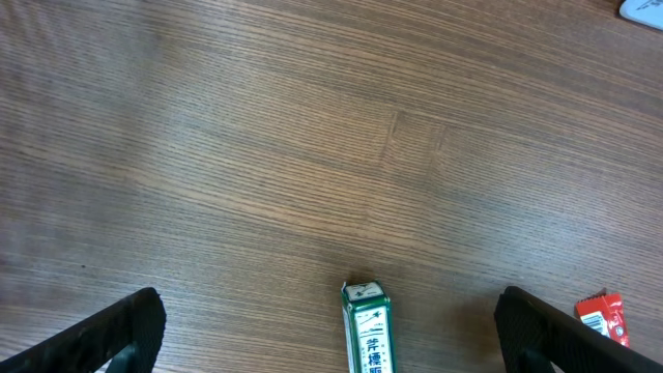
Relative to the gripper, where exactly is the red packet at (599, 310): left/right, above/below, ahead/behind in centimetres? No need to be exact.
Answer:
You'd move 22 cm right, 14 cm down and 13 cm forward.
